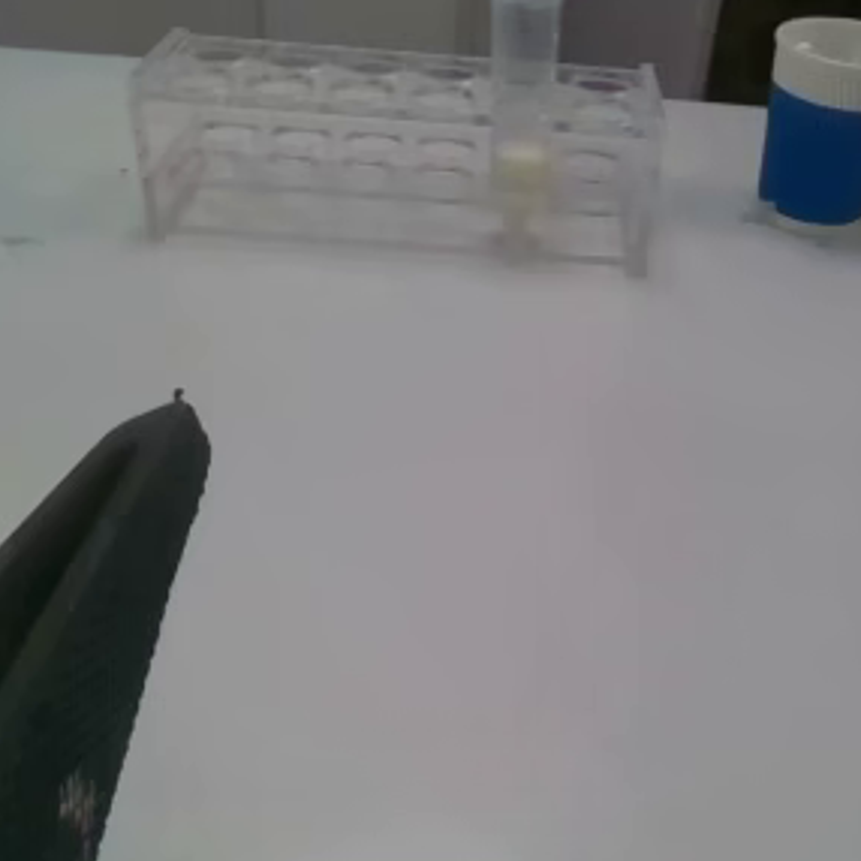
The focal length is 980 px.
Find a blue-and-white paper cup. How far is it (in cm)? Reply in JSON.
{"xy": [853, 67], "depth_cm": 45.0}
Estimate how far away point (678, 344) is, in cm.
42.4
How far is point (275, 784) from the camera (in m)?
0.253
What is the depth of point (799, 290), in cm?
46.7
